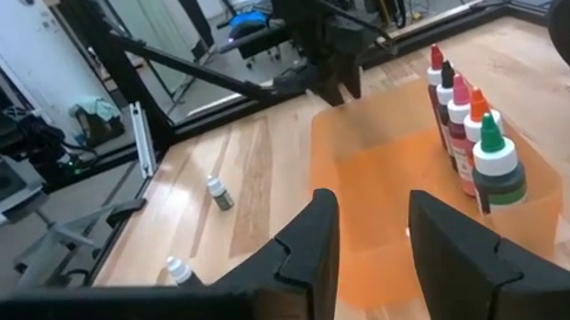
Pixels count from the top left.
Q1. Poking the small white-capped bottle at pixel x=217, y=190 so it drifts away from the white cap at pixel x=496, y=164: left or right side, as the camera sees it?
A1. right

Q2. If a sonar at the camera pinged, whose echo would come back first, the white cap at pixel x=496, y=164 or the small white-capped bottle at pixel x=217, y=190?
A2. the white cap

Q3. If this photo were flipped left-to-right, would the small white-capped bottle at pixel x=217, y=190 appear to the right or left of the white cap at pixel x=496, y=164?
A3. right

